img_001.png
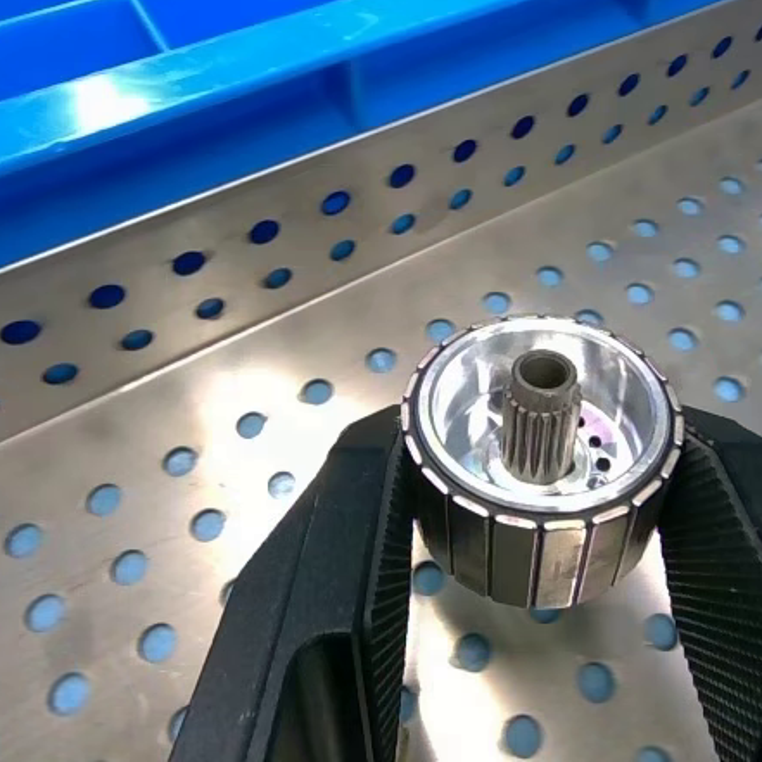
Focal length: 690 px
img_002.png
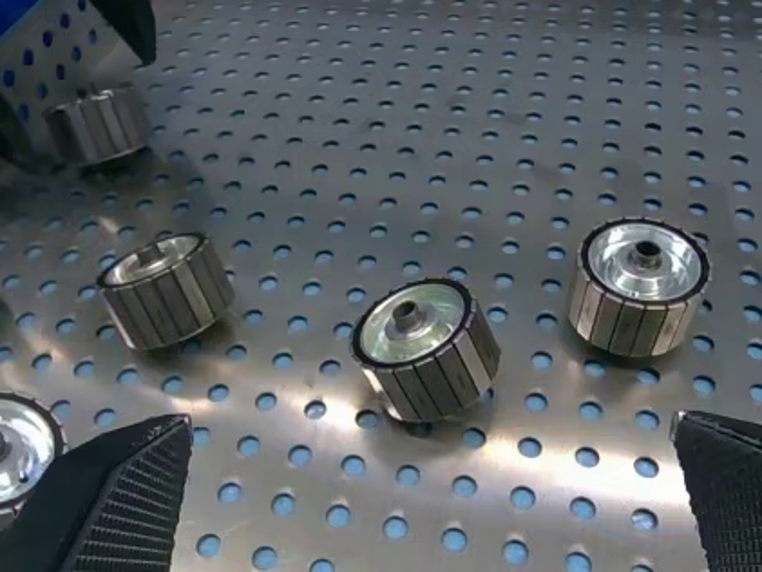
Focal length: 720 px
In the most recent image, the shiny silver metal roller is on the left.
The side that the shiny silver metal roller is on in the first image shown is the right.
